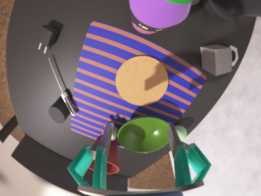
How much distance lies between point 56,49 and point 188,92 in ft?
0.90

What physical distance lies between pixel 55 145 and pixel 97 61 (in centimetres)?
37.2

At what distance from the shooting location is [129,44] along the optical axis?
6.13 inches

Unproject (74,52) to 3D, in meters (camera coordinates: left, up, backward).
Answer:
(0.100, 0.080, -0.162)

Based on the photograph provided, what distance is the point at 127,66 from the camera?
0.559 ft

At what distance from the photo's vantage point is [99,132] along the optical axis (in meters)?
0.26

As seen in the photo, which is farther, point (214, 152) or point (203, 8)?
point (214, 152)

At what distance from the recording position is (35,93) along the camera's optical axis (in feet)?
0.68

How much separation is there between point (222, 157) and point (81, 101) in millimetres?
605

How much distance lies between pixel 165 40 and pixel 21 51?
328mm

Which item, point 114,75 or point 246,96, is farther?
point 246,96

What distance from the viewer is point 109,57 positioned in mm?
168

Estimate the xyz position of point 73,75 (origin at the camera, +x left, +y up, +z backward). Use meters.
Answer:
(0.109, 0.043, -0.184)

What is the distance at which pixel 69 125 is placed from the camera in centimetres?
25.3

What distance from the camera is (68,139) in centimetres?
28.7

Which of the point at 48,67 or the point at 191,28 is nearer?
the point at 191,28

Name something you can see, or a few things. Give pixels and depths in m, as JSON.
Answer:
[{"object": "coaster", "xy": [141, 80], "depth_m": 0.182}, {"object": "charger", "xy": [46, 37], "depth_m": 0.127}, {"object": "bowl", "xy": [143, 134], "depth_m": 0.248}, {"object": "block", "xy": [216, 59], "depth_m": 0.119}, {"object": "screwdriver", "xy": [65, 96], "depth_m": 0.194}, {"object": "ball", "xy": [181, 132], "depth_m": 0.205}]

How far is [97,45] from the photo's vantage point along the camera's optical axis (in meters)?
0.16
